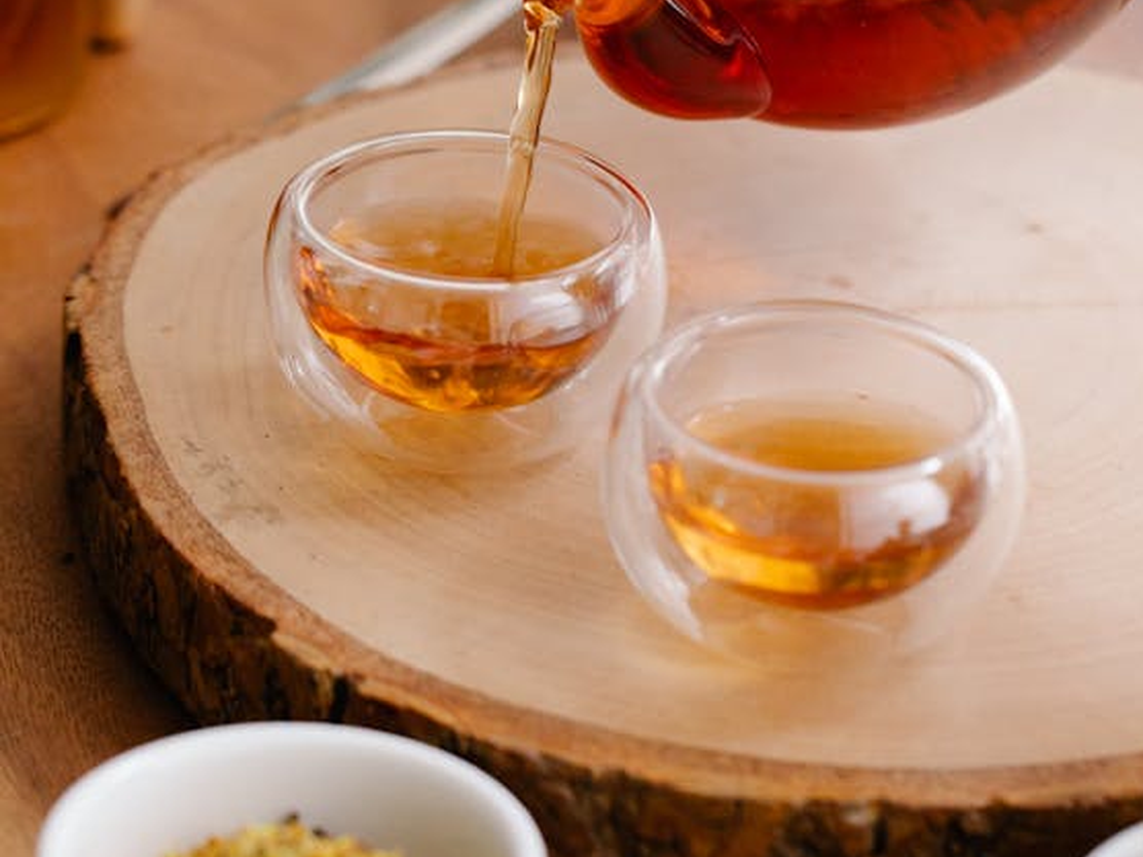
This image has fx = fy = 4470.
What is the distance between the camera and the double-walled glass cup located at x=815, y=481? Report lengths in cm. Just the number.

73.4

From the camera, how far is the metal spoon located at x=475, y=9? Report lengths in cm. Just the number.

100.8

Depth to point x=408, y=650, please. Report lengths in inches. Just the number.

29.7

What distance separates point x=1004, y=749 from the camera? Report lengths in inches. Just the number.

29.2

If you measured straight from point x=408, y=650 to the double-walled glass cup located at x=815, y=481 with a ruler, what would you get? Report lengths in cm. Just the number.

7.7

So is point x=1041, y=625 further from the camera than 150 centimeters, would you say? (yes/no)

no

